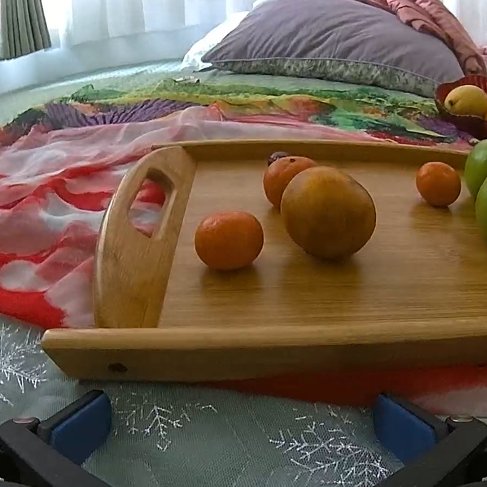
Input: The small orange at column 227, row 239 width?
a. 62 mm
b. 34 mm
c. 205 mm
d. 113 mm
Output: b. 34 mm
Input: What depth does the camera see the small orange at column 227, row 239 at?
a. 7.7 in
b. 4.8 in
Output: a. 7.7 in
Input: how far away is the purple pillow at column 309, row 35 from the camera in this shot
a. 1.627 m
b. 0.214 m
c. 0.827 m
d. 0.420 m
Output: c. 0.827 m
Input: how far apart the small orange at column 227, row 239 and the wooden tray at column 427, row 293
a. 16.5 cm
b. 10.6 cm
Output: b. 10.6 cm
